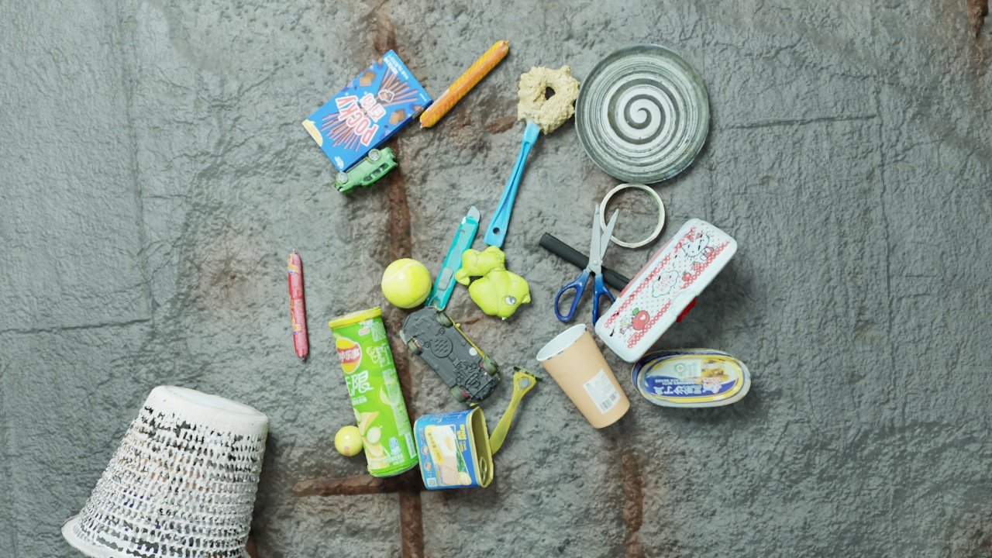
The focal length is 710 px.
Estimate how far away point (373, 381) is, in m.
0.908
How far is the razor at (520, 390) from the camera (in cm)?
96.4
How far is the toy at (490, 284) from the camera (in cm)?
95.1
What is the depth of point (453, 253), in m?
0.955
